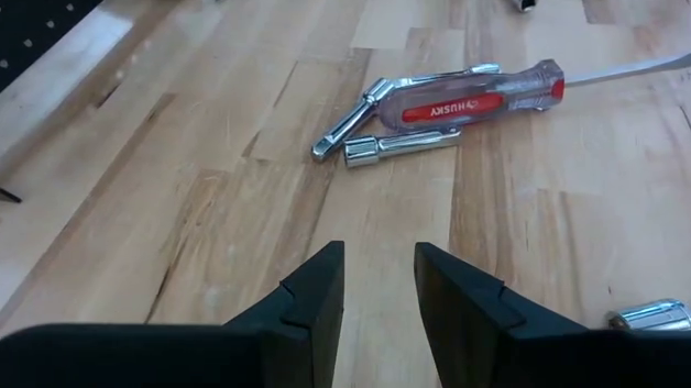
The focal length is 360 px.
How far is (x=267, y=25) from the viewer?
0.313 m

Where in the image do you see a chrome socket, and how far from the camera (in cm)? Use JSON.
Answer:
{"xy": [404, 148], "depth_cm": 20.9}

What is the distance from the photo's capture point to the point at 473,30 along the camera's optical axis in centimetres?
28.1

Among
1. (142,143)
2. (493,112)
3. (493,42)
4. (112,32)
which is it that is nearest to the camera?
(493,112)

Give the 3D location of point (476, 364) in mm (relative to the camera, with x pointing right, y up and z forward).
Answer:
(24, -32, 65)

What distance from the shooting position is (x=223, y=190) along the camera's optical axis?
0.703 ft

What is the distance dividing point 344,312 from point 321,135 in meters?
0.115

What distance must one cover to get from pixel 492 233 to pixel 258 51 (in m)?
0.230

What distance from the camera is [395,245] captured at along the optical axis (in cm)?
18.3

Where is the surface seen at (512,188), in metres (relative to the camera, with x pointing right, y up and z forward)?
(0.092, 0.003, 0.195)

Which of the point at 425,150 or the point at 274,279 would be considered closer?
the point at 274,279

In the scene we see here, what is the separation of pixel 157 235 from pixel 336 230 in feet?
0.333

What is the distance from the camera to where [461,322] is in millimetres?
71

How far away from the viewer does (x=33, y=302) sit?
7.24 inches

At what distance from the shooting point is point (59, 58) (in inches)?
12.47

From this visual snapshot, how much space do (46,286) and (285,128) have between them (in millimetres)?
160

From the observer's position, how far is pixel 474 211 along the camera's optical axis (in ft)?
0.621

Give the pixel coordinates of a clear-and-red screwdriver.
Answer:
(474,100)

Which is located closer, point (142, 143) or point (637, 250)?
point (637, 250)
